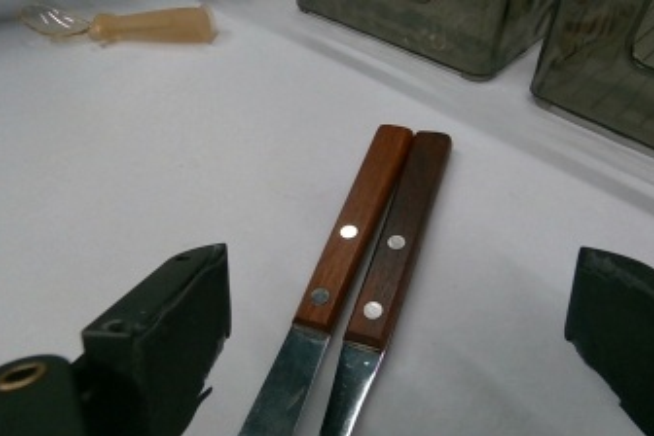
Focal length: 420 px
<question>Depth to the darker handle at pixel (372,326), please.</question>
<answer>Approximately 4.9 inches</answer>
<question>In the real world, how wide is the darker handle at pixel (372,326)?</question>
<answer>Approximately 0.5 inches</answer>
